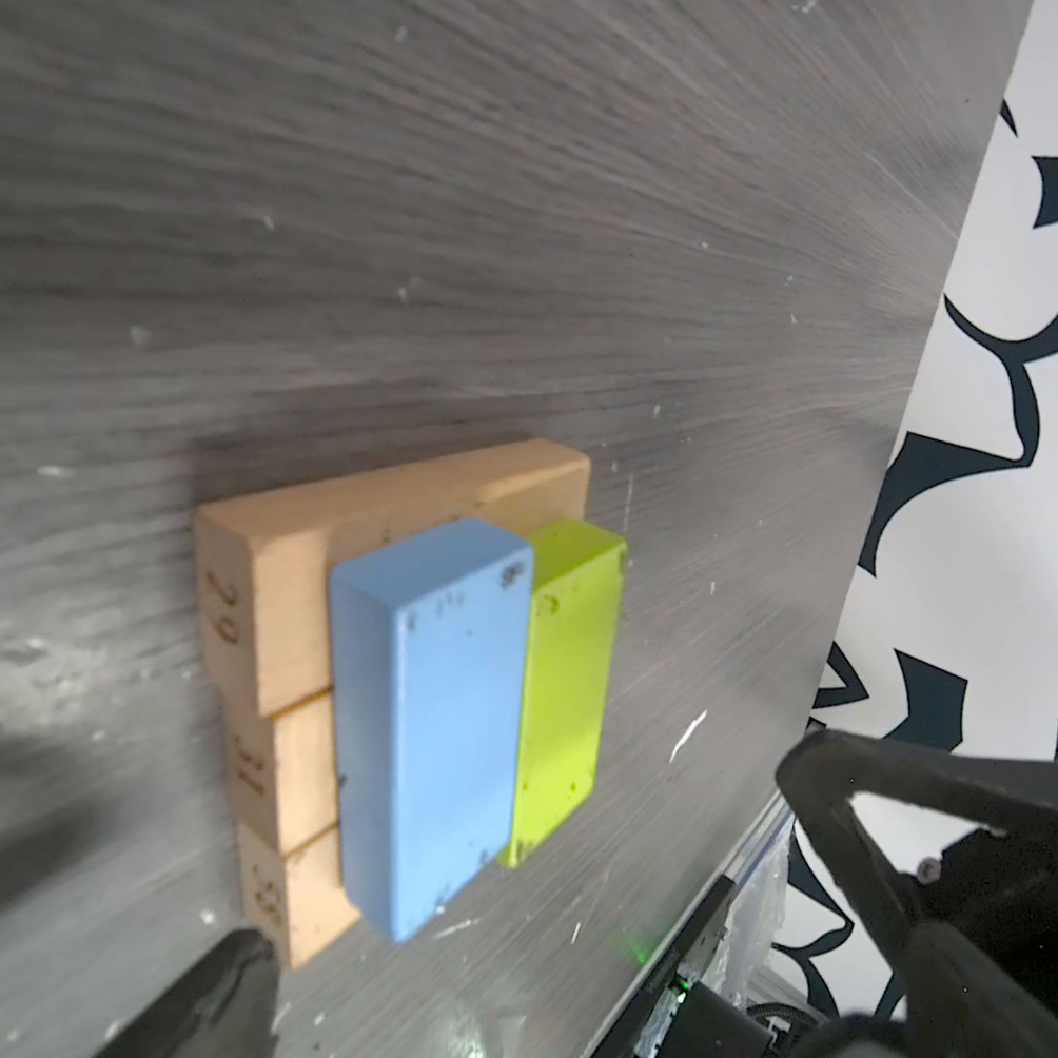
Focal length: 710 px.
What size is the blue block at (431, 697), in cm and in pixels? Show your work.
Real size ≈ 6.3 cm
Edge pixels: (431, 530), (431, 915)
Size in the image = 915 − 530 = 385 px
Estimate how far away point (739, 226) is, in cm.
19.8
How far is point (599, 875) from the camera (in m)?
0.280
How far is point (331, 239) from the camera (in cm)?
9.8
